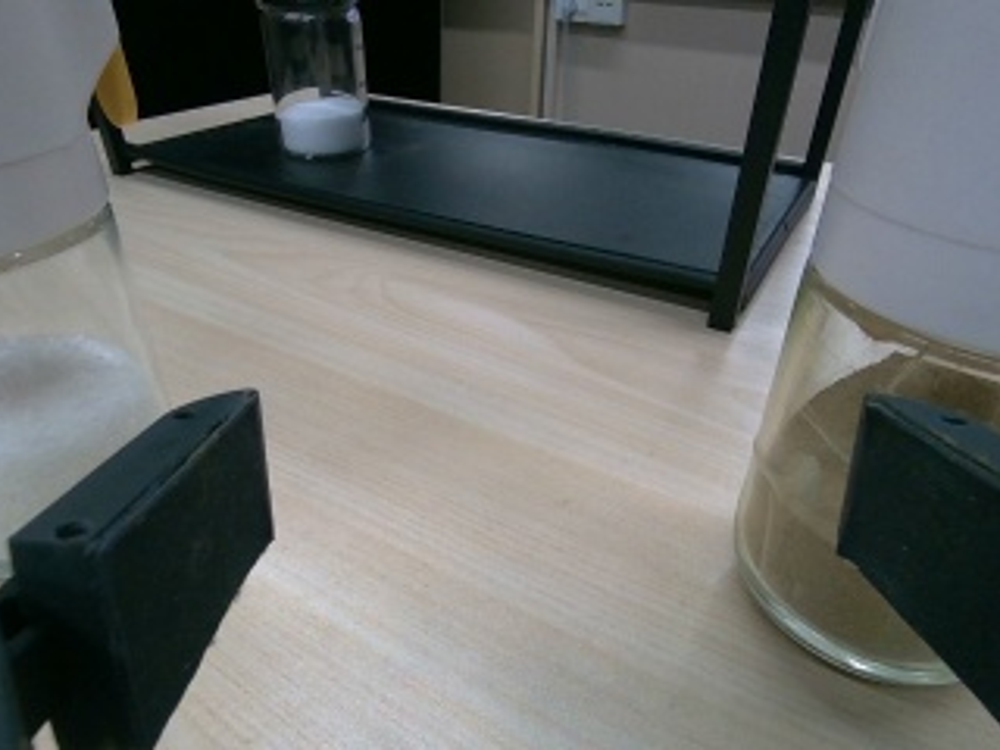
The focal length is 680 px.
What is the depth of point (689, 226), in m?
0.337
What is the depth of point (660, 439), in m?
0.213
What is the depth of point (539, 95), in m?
1.779
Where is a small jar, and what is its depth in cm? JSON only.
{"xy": [307, 135], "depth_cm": 42.2}
